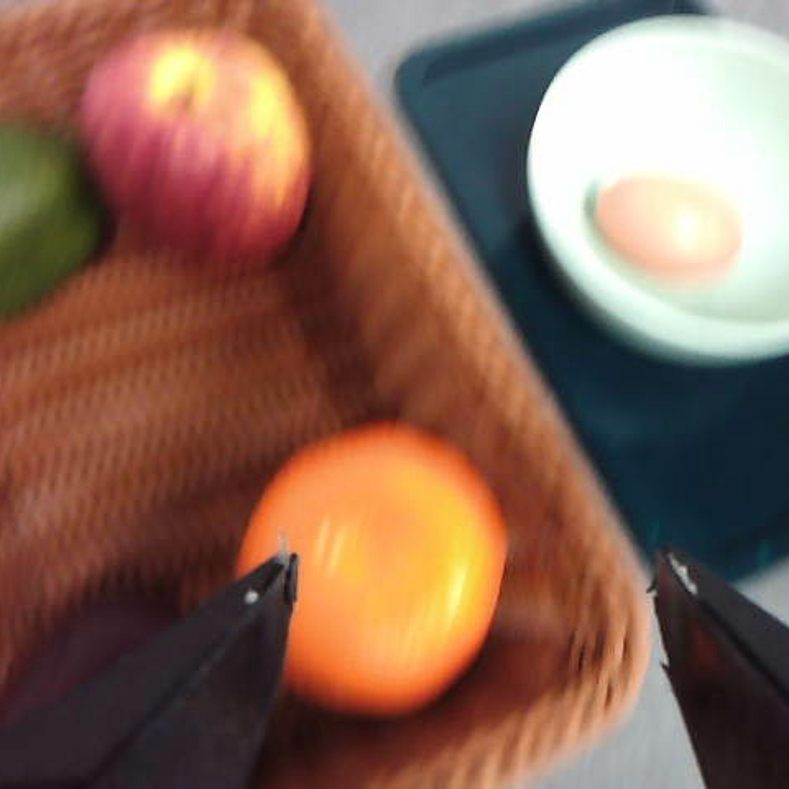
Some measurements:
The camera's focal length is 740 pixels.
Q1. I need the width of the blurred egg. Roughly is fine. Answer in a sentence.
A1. My estimate is 6 centimetres.

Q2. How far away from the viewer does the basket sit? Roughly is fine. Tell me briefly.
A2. Depth: 25 centimetres.

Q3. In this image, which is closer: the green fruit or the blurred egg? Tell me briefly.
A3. the green fruit

